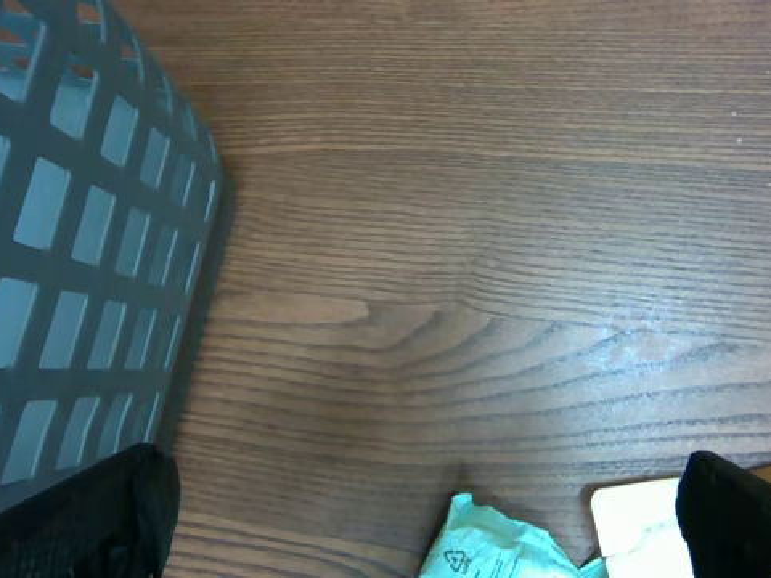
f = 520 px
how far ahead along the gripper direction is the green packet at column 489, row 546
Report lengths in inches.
3 in

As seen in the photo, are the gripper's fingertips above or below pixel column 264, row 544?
above

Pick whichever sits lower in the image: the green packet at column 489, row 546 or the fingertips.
the green packet at column 489, row 546

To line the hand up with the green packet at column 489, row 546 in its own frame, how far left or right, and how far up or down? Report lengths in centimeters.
3 cm right, 13 cm down

